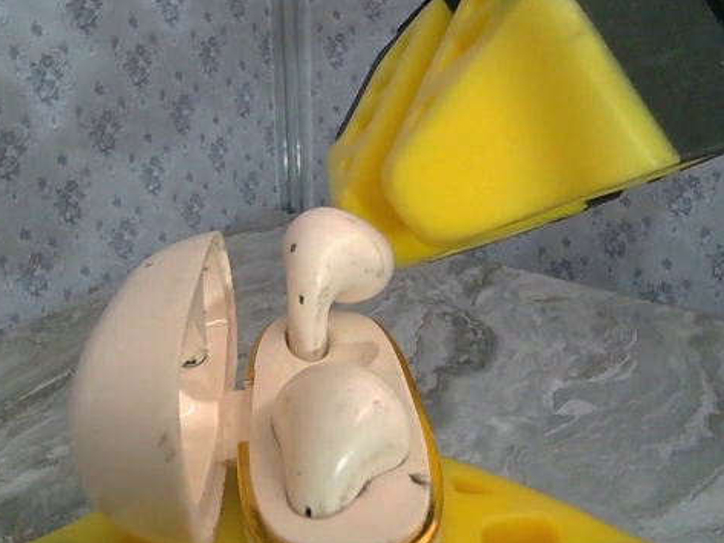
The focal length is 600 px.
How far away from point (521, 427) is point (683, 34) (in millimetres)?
416

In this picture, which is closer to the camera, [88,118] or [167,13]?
[88,118]

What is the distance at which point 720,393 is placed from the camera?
0.517m

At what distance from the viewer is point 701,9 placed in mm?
99

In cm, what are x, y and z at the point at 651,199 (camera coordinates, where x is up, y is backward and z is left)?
(8.2, -70.1, -33.0)

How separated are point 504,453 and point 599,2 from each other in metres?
0.404

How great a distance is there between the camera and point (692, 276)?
27.82 inches

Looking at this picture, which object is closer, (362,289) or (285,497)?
(285,497)

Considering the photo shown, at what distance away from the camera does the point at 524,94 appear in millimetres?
86

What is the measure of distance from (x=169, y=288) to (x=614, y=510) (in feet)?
1.347

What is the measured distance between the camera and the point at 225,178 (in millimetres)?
837

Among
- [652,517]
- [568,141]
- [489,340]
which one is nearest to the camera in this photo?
[568,141]

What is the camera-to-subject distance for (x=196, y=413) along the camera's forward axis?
0.221ft

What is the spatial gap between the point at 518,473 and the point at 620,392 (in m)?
0.144

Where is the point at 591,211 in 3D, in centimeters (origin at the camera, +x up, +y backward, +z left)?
(7.2, -74.2, -27.8)

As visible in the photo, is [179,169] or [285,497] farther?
[179,169]

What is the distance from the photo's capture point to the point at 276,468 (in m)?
0.064

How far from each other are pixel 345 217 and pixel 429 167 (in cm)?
1.5

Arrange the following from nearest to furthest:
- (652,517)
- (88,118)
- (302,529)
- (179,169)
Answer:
(302,529) < (652,517) < (88,118) < (179,169)

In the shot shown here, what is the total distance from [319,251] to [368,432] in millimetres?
33

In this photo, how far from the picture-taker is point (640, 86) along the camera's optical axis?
0.289ft

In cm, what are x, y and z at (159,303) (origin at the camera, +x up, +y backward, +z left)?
(-0.4, -6.7, 2.3)

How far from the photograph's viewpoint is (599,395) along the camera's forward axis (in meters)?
0.510
